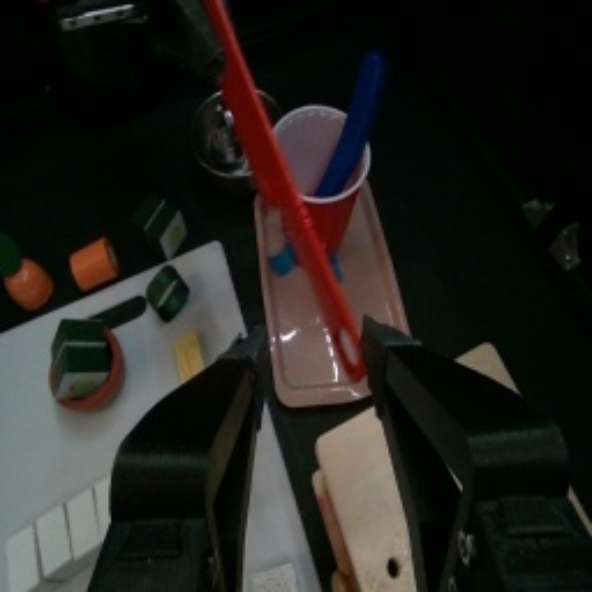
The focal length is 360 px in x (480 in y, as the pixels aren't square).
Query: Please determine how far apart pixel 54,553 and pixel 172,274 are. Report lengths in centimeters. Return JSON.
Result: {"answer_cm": 21}
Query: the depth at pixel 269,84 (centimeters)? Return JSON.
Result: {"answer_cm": 55}
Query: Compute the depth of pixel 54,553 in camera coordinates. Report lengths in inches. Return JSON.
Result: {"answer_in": 11}
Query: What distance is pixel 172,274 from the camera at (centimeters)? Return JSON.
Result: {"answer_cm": 39}
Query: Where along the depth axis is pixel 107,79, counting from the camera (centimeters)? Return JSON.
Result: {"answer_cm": 51}
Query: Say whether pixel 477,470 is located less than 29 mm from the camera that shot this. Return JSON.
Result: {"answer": false}
